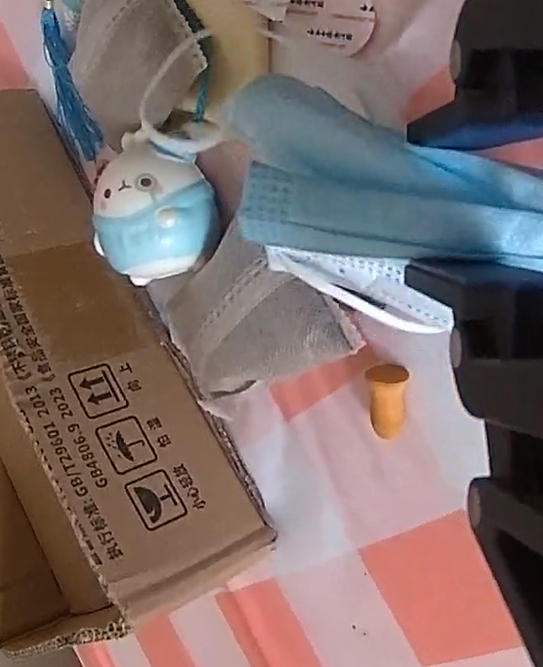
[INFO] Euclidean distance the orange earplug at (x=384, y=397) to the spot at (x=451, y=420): 2.2 centimetres
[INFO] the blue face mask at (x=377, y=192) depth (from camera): 13.7 centimetres
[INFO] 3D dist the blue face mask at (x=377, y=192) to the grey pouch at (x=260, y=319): 10.6 centimetres
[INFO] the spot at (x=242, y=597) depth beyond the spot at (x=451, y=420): 10.7 centimetres
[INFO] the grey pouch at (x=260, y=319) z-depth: 23.7 centimetres
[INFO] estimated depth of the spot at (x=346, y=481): 26.1 centimetres
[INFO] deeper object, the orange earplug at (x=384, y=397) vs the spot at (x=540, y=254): the orange earplug at (x=384, y=397)
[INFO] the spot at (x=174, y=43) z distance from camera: 23.7 centimetres
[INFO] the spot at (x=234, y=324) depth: 24.4 centimetres
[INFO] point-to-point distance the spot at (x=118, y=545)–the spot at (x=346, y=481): 8.5 centimetres
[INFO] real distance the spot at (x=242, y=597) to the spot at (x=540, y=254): 25.0 centimetres
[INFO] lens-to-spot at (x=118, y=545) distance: 25.2 centimetres
